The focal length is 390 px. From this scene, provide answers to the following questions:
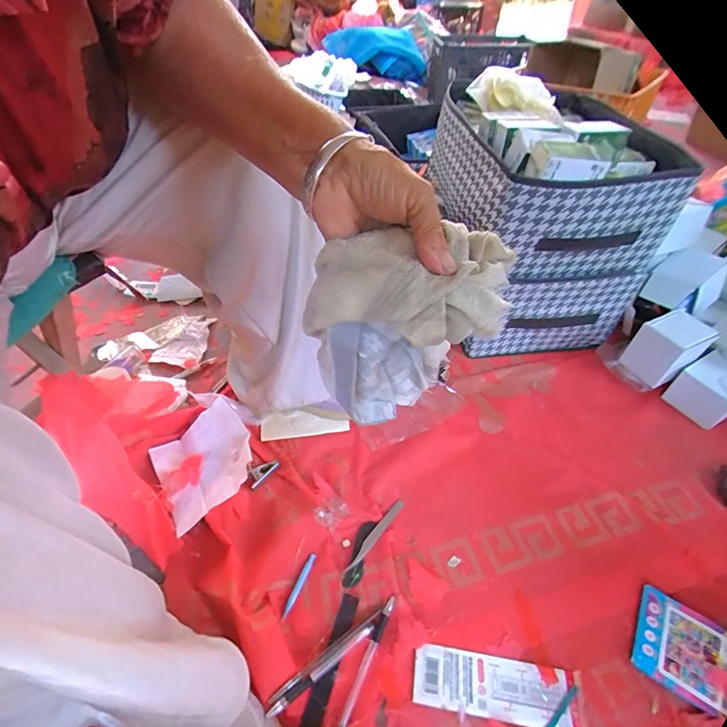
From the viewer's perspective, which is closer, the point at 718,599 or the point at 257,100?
the point at 257,100

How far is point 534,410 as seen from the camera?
25.25 inches

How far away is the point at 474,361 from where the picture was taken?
2.410 ft

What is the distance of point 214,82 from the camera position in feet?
0.824

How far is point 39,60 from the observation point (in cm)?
18.0

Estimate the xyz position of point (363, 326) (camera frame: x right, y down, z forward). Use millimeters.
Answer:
(0, -24, 250)

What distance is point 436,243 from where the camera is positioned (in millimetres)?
222

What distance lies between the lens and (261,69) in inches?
9.88

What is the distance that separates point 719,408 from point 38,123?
0.859 m

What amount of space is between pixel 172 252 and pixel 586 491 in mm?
608

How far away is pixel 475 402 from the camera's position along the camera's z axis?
2.166ft

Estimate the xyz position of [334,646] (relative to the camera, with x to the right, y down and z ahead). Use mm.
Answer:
(-32, 305, 414)

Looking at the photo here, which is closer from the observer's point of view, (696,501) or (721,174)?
(696,501)

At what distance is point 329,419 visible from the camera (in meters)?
0.636

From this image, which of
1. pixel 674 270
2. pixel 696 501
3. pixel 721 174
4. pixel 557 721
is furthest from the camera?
pixel 721 174

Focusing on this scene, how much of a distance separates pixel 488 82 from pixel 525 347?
0.456 m

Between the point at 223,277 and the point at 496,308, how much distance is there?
28.0 cm

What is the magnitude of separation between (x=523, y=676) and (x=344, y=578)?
0.706ft

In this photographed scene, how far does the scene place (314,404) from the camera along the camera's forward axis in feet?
2.047

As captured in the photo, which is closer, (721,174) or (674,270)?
(674,270)

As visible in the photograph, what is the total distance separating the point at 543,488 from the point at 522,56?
1.733 meters

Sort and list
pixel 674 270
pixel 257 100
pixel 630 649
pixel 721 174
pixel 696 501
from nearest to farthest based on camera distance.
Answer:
pixel 257 100 < pixel 630 649 < pixel 696 501 < pixel 674 270 < pixel 721 174

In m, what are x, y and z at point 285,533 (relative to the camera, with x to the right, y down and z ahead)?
(-0.101, 0.218, 0.495)
